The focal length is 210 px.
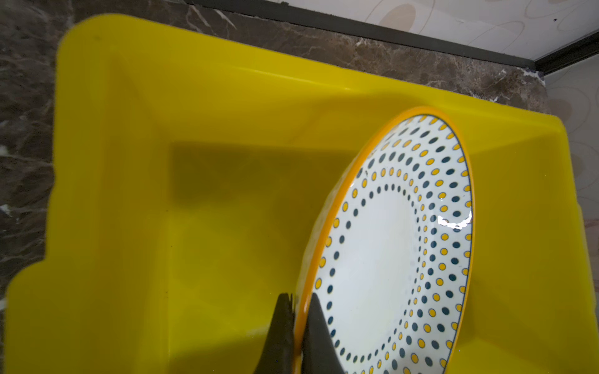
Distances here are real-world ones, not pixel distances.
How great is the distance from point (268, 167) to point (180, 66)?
0.346 feet

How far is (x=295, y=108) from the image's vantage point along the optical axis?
0.122 meters

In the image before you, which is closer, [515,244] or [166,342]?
[166,342]

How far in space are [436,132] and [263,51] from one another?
119 mm

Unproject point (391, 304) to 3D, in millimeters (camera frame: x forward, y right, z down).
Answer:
(169, 75, 89)

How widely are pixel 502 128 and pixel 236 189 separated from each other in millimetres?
230

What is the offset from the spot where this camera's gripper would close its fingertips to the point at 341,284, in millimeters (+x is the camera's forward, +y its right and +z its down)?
(35, 28, 6)

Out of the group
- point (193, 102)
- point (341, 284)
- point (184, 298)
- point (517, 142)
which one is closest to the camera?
point (193, 102)

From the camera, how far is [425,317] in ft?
0.620

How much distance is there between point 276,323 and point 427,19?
40.2cm

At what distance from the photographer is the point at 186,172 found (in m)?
0.159

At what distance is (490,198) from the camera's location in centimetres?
24.6

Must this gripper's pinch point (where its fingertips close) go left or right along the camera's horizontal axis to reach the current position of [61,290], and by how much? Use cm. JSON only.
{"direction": "left", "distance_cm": 6.8}

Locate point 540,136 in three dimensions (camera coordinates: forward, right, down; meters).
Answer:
(0.207, 0.240, -0.047)

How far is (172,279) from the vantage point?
0.150m

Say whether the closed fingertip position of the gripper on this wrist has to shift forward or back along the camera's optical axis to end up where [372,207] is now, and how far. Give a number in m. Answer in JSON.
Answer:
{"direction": "forward", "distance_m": 0.049}

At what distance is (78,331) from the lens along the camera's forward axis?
0.062m

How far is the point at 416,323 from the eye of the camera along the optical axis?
0.617 ft

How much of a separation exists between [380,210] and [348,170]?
76mm

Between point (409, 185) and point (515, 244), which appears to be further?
point (515, 244)

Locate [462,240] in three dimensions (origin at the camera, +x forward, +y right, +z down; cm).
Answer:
(18.8, 14.8, 4.5)

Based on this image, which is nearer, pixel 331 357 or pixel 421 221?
pixel 331 357

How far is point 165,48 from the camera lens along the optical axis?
79 mm

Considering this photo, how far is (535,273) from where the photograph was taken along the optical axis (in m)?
0.214

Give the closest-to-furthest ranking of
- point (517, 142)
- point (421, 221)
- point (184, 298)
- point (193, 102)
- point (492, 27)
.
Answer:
point (193, 102)
point (184, 298)
point (421, 221)
point (517, 142)
point (492, 27)

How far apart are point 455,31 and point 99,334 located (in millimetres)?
491

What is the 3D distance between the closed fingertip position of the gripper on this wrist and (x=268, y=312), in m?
0.093
